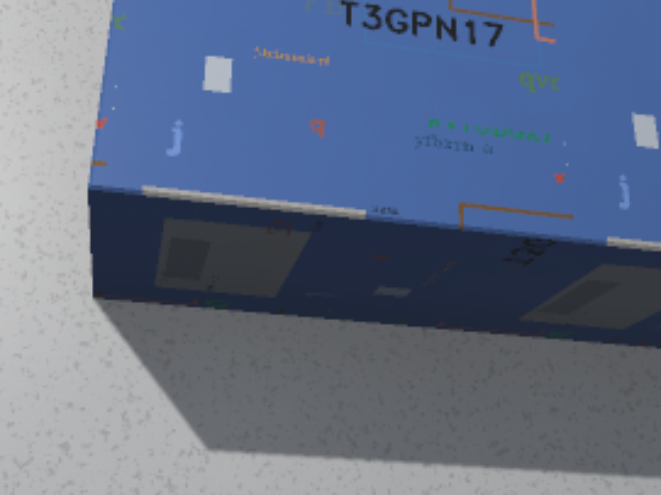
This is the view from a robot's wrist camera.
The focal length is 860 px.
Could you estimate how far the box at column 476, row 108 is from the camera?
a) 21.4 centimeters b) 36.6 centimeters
a

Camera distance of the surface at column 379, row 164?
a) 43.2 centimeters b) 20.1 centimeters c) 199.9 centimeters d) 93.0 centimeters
b

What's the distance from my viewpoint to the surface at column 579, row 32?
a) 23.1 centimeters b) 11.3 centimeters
a

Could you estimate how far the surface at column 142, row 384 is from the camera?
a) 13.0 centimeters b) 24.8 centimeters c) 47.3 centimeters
b

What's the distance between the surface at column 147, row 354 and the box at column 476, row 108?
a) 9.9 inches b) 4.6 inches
b

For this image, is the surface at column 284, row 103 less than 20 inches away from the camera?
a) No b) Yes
b

